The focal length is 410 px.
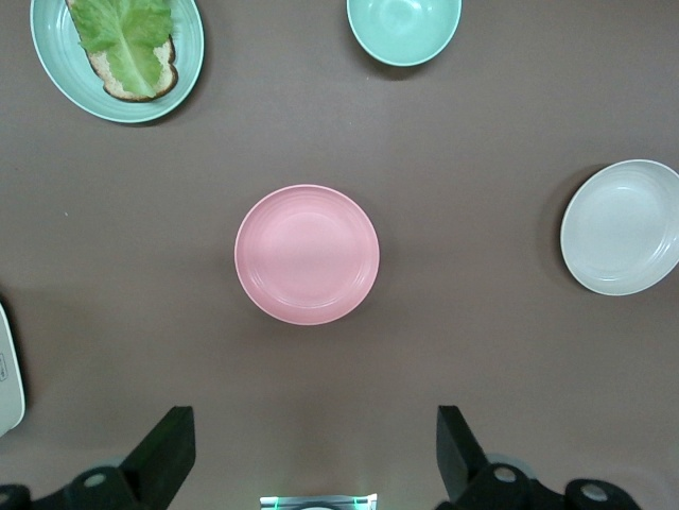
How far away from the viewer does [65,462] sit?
645 mm

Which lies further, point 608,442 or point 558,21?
point 608,442

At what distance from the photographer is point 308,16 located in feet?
1.69

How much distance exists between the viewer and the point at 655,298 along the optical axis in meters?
0.63

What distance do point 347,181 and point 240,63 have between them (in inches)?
8.01

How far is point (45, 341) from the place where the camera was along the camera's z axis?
0.60m

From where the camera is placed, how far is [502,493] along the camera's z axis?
0.317 ft

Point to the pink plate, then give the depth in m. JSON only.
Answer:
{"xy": [306, 254], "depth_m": 0.584}

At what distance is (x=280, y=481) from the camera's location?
26.49 inches

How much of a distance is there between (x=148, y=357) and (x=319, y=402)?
0.880 feet

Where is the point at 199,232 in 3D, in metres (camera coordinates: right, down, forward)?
(-0.199, -0.038, 0.572)

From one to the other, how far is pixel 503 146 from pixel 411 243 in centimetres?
18.4

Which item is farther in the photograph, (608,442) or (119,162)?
(608,442)

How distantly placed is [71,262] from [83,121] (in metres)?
0.19

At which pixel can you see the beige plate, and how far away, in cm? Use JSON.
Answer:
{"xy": [623, 225], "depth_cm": 59.3}

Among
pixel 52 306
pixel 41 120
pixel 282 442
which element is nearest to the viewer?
pixel 41 120

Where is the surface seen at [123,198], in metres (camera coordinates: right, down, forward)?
(-0.298, -0.083, 0.555)

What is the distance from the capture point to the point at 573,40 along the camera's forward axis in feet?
1.76

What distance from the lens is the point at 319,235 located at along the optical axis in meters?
0.58
